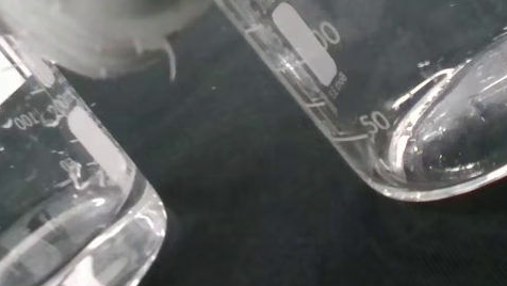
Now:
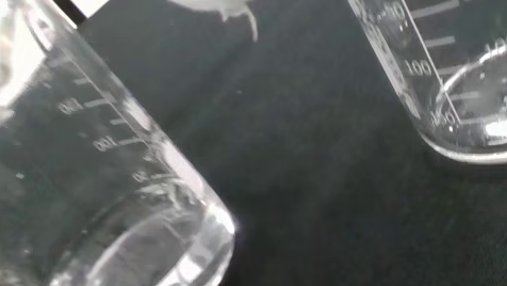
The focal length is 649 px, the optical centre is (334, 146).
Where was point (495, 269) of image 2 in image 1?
[472, 272]
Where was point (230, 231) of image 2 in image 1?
[161, 227]
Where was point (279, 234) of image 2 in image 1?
[217, 232]
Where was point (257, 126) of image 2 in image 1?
[224, 118]
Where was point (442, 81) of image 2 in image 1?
moved
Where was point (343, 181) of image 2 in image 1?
[303, 171]
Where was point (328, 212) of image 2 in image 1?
[278, 206]
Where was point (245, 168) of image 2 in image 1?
[200, 161]
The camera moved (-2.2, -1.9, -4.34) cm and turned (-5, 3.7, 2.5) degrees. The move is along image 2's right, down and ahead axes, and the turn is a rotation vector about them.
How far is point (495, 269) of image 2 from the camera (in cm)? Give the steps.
Match in image 1: (472, 272)
Lens distortion: small
Without the rotation = (472, 272) rotated by (5, -3.7, -2.5) degrees = (431, 208)
Disparity in x = 431 - 495 = -64 px
Pixels from centre = 431 - 334 = 97 px
Depth = (focal length * move right - pixels from centre * move ahead) / disparity = (649 * (-2.2) - 97 * (-4.34)) / (-64) = (-1427.8 - (-420.98)) / (-64) = -1006.82 / (-64) = 15.7 cm
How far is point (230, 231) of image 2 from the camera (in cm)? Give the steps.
Match in image 1: (161, 227)
Lens distortion: small
Without the rotation = (161, 227) rotated by (5, -3.7, -2.5) degrees = (119, 179)
Disparity in x = 119 - 230 = -111 px
Pixels from centre = 119 - 334 = -215 px
Depth = (focal length * move right - pixels from centre * move ahead) / disparity = (649 * (-2.2) - (-215) * (-4.34)) / (-111) = (-1427.8 - 933.1) / (-111) = -2360.9 / (-111) = 21.3 cm
